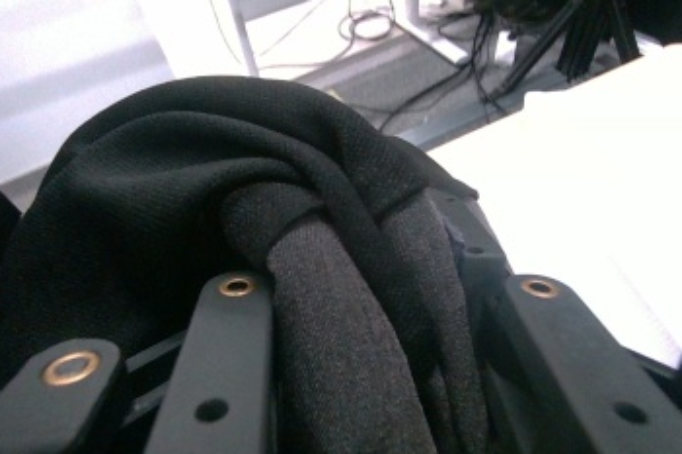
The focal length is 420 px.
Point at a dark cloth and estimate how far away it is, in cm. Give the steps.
Location: (227, 174)
Opposite edges: (23, 219), (464, 310)
Span in pixels = √((464 − 23)² + (310 − 219)²) = 450 px
True span ≈ 9.4 cm
Depth = focal length × true span ÷ span in pixels = 420 × 9.4 ÷ 450 = 8.8 cm
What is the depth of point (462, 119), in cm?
141.0
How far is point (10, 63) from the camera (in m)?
1.362
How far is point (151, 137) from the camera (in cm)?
9.3
